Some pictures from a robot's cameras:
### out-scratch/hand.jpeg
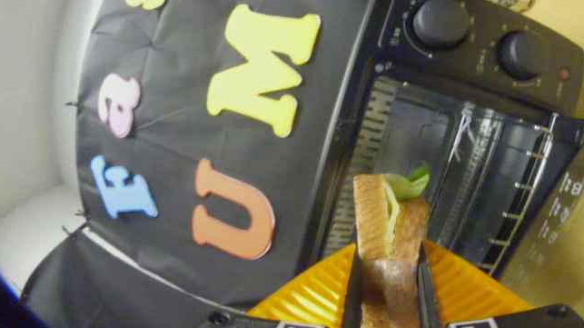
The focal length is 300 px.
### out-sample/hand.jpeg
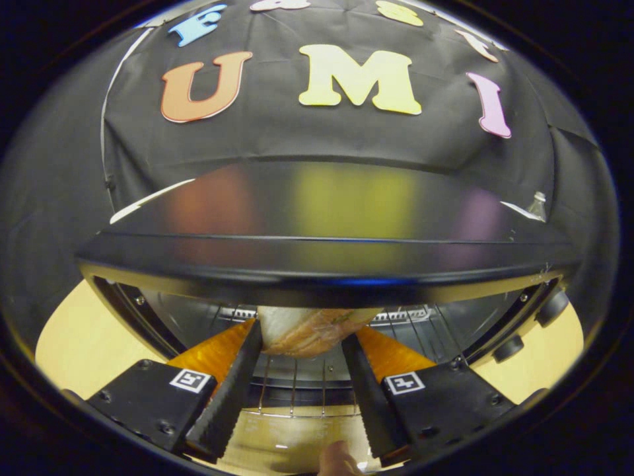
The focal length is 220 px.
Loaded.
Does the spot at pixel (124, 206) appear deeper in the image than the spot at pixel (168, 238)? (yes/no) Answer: yes
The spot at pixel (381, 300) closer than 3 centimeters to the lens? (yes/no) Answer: no
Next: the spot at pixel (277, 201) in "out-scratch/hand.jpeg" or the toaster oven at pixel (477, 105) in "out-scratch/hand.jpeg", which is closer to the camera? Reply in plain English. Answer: The toaster oven at pixel (477, 105) in "out-scratch/hand.jpeg" is nearer.
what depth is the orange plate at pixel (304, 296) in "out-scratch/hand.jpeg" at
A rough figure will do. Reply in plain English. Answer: 10 centimeters or so.
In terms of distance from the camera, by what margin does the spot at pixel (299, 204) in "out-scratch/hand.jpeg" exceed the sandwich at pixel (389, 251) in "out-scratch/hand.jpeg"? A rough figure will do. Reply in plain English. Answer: Depth difference is 70 centimeters.
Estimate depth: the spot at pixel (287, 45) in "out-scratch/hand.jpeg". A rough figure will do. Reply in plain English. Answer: About 73 centimeters from the camera.
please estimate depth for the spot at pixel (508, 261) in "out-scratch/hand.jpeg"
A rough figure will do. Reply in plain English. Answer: It's roughly 19 centimeters from the lens.
